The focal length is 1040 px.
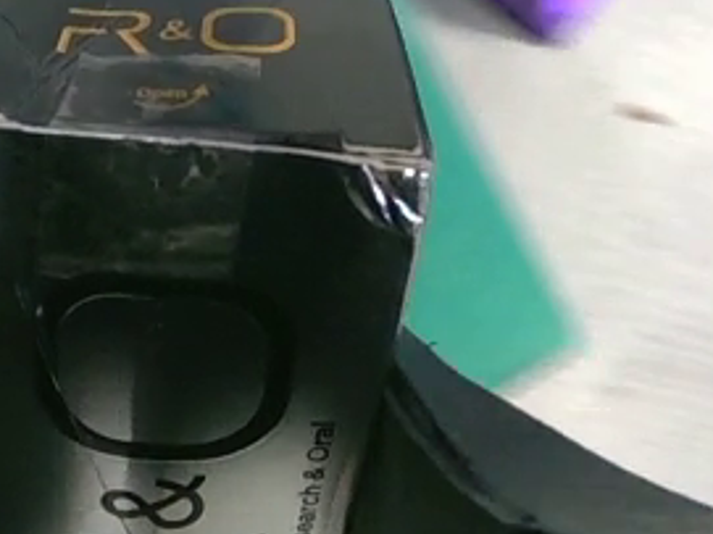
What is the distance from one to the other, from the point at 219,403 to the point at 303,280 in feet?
0.057

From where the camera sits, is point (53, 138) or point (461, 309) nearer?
point (53, 138)

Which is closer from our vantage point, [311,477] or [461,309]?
[311,477]

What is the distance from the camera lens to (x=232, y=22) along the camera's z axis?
0.345ft

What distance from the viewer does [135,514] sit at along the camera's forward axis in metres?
0.111

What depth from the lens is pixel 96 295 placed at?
9.2 centimetres

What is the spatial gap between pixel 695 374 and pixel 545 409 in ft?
0.163

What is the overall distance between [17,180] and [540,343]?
19.3 cm

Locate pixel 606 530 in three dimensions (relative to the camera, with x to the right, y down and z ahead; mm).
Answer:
(15, 16, 70)

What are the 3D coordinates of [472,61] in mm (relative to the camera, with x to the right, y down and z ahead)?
(31, -56, 287)

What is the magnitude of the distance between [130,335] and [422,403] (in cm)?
2.8

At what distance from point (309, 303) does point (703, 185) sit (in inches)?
9.88

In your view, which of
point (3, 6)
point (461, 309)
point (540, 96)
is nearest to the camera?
point (3, 6)

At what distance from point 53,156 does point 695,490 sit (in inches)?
12.25

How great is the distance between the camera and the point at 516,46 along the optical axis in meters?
0.289

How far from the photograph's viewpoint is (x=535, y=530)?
67mm

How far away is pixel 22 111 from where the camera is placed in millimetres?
83

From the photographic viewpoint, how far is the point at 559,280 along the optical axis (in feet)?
1.036

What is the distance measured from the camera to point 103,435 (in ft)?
0.339

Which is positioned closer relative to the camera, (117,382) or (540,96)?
(117,382)

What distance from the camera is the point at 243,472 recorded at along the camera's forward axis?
108mm

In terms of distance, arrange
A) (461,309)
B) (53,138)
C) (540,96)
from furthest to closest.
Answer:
1. (540,96)
2. (461,309)
3. (53,138)

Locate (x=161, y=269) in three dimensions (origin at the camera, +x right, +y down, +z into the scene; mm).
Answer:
(-17, 0, 91)
